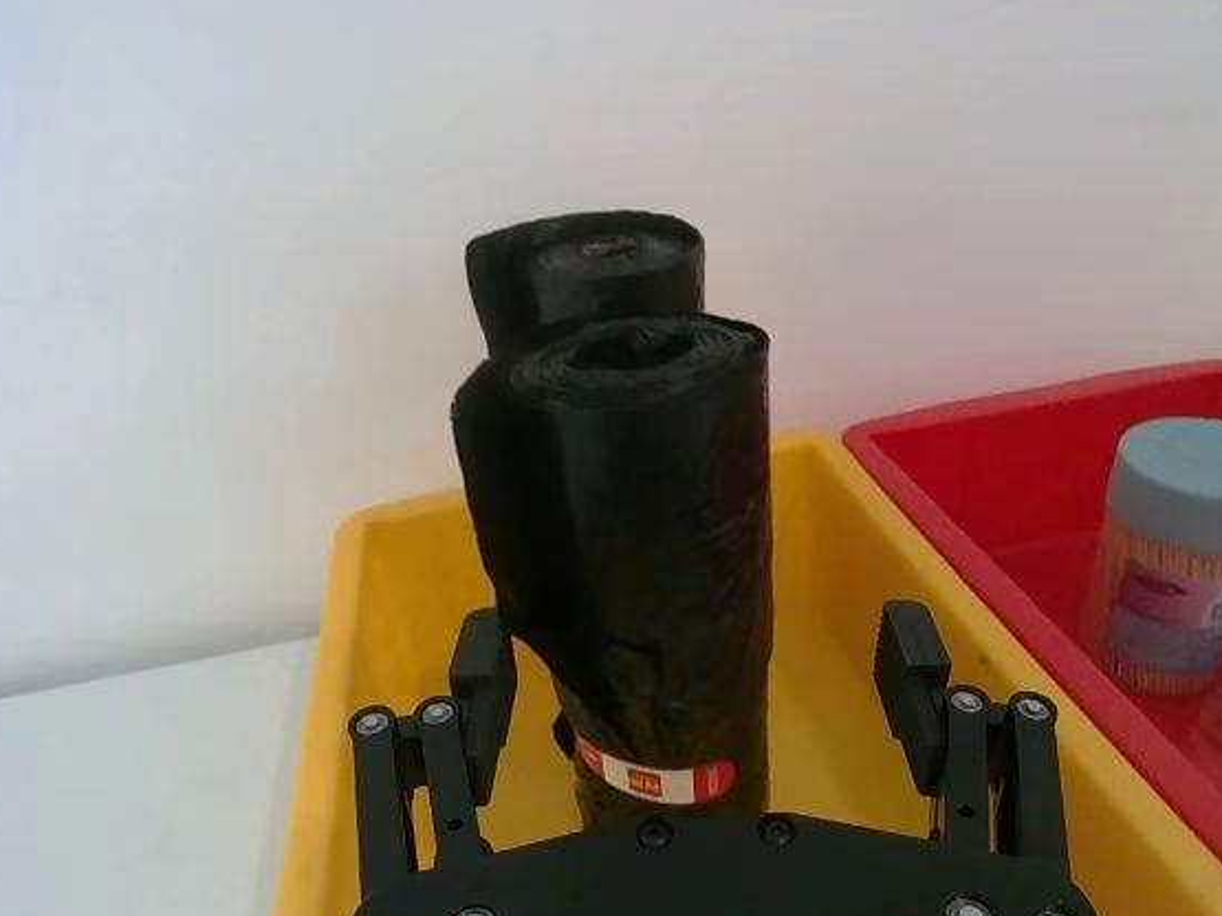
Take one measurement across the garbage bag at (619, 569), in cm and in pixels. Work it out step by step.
Physical span ≈ 5.4 cm
Endpoints: (490, 572), (769, 567)
Apparent span = √((769 - 490)² + (572 - 567)²) = 279 px
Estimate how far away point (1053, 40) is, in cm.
30.9
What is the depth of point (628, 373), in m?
0.15
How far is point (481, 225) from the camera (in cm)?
28.6
